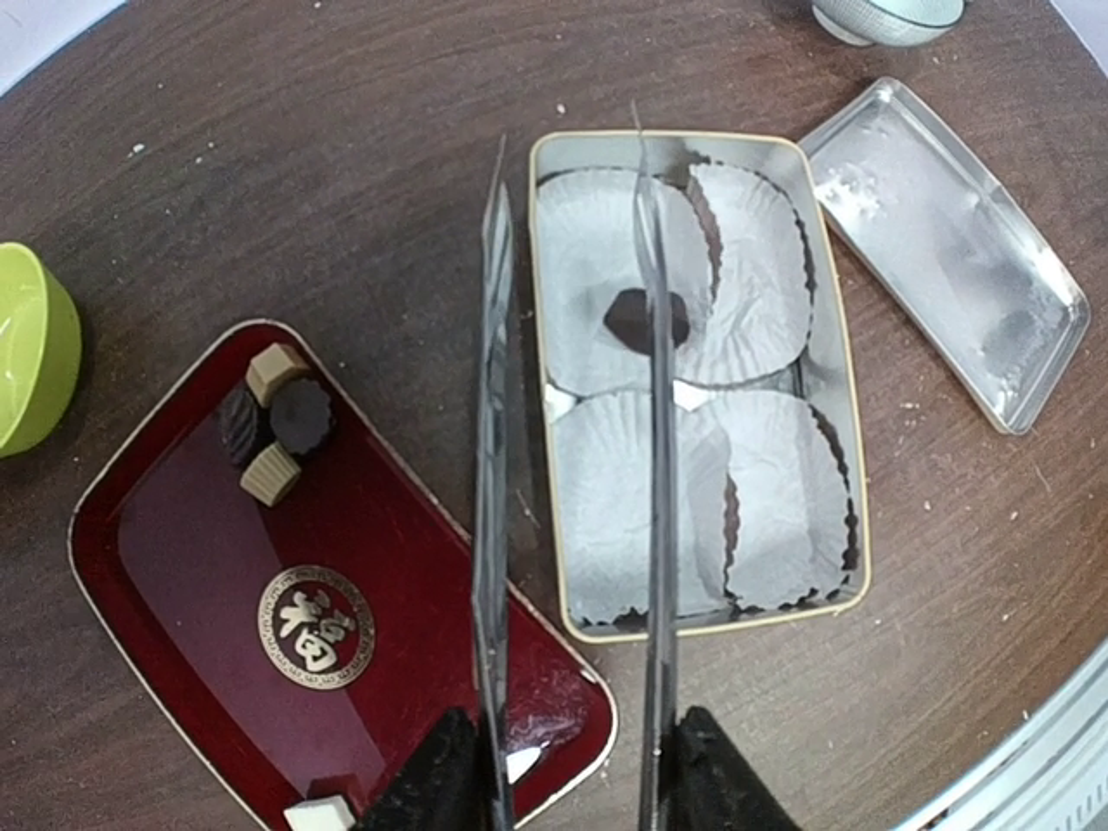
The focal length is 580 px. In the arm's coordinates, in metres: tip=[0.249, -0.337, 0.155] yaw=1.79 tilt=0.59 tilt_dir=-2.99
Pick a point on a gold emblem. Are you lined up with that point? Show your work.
Gold emblem: pixel (317, 632)
Spot straight below the gripper: (558, 622)
Offset right in the picture ≈ -0.103 m
Offset up in the picture ≈ -0.013 m
Picture right, in the arm's axes = (cos(yaw), sin(yaw)) = (cos(1.79), sin(1.79)) = (-0.217, 0.976)
Picture up, in the arm's axes = (-sin(yaw), cos(yaw)) = (-0.976, -0.217)
Move = offset right × picture right + offset up × picture up = -0.103 × (-0.217, 0.976) + (-0.013) × (-0.976, -0.217) = (0.035, -0.098) m
New position = tip + move = (0.249, -0.337) + (0.035, -0.098) = (0.284, -0.435) m
Length of the move = √(0.035² + (-0.098)²) = 0.104 m
Lined up (within 0.02 m)? 0.104 ≥ 0.02, so no
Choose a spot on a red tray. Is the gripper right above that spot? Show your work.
Red tray: pixel (175, 549)
Spot straight below the gripper: (558, 622)
Offset right in the picture ≈ -0.180 m
Offset up in the picture ≈ 0.017 m
Picture right, in the arm's axes = (cos(yaw), sin(yaw)) = (cos(1.79), sin(1.79)) = (-0.217, 0.976)
Picture up, in the arm's axes = (-sin(yaw), cos(yaw)) = (-0.976, -0.217)
Move = offset right × picture right + offset up × picture up = -0.180 × (-0.217, 0.976) + 0.017 × (-0.976, -0.217) = (0.022, -0.179) m
New position = tip + move = (0.249, -0.337) + (0.022, -0.179) = (0.271, -0.516) m
Length of the move = √(0.022² + (-0.179)²) = 0.180 m
Lined up (within 0.02 m)? 0.180 ≥ 0.02, so no
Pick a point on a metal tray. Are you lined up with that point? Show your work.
Metal tray: pixel (940, 232)
Spot straight below the gripper: (558, 622)
Offset right in the picture ≈ 0.208 m
Offset up in the picture ≈ 0.189 m
Picture right, in the arm's axes = (cos(yaw), sin(yaw)) = (cos(1.79), sin(1.79)) = (-0.217, 0.976)
Picture up, in the arm's axes = (-sin(yaw), cos(yaw)) = (-0.976, -0.217)
Move = offset right × picture right + offset up × picture up = 0.208 × (-0.217, 0.976) + 0.189 × (-0.976, -0.217) = (-0.230, 0.162) m
New position = tip + move = (0.249, -0.337) + (-0.230, 0.162) = (0.019, -0.175) m
Length of the move = √((-0.230)² + 0.162²) = 0.281 m
Lined up (within 0.02 m)? 0.281 ≥ 0.02, so no
